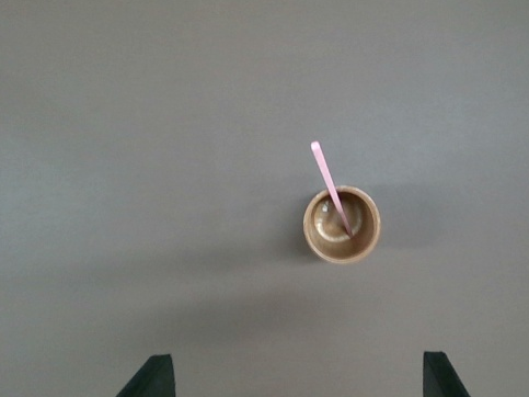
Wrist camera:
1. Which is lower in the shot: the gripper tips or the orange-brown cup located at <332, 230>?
the gripper tips
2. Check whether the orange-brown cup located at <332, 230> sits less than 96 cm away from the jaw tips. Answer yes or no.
yes
